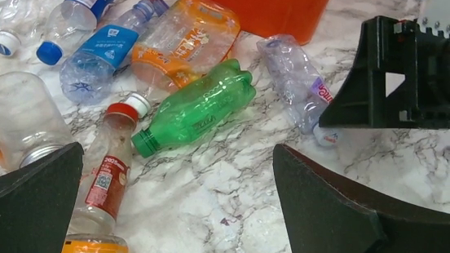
The arm sets a ruler down so it separates the blue-capped bottle near (73, 19) from the green cap near (144, 143). Which side of the ruler is the green cap near (144, 143) on in the image, right or left? Answer: Right
For the green cap near (144, 143) to come early in a sideways sweep across the picture, which side should the sweep start on, right or left? Answer: Left
Suppose the robot's fingers can barely span the green bottle near (193, 110). Would they span the green cap near (144, 143)? Answer: Yes
Could a hand that only just wraps around the green cap near (144, 143) manage to wrap around the green bottle near (193, 110)? Answer: No
Which of the blue-capped bottle near (73, 19) or the green bottle near (193, 110) would a right-to-left scan of the image pass over first? Answer: The green bottle
